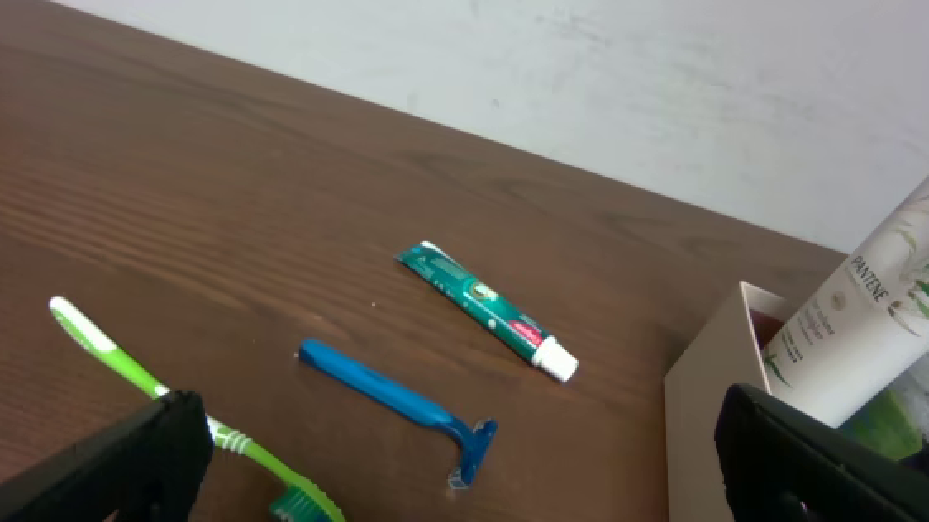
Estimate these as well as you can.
Operator: How far does the arm still need to advance before the fingertips are even with the Pantene tube located at 893,299?
Robot: 12.7 cm
Operator: how much do we shift the wrist sideways to center the fingers on the Pantene tube located at 893,299
Robot: right by 19.7 cm
